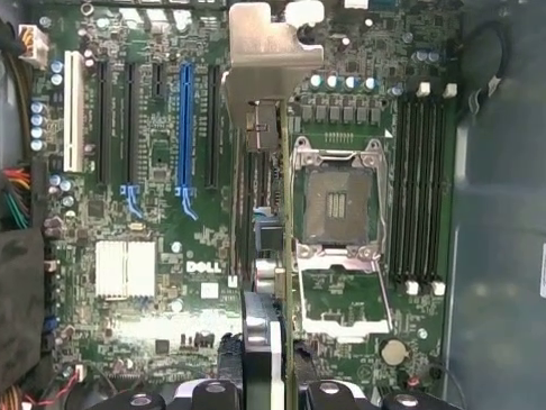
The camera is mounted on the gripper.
### how far behind the thin gpu near (262, 337), depth-wise, is the green motherboard near (154, 281)? Use cm. Reply in plain English.
Compared with the thin gpu near (262, 337), the green motherboard near (154, 281) is farther from the lens by 19.2 cm.

### What's the depth to the spot at (100, 275)? Use cm. Reply in plain English.
In this image, the depth of the spot at (100, 275) is roughly 32.1 cm.

### distance camera the spot at (231, 208)
Use cm. Reply in plain English.
From the lens, the spot at (231, 208) is about 33.4 cm away.

### Looking at this photo, what's the depth of the spot at (155, 262)? Use cm. Reply in plain English.
In camera coordinates, the spot at (155, 262) has a depth of 32.4 cm.

### depth of the spot at (71, 144)
Use cm. Reply in plain English.
From where the picture was taken, the spot at (71, 144) is about 30.9 cm away.

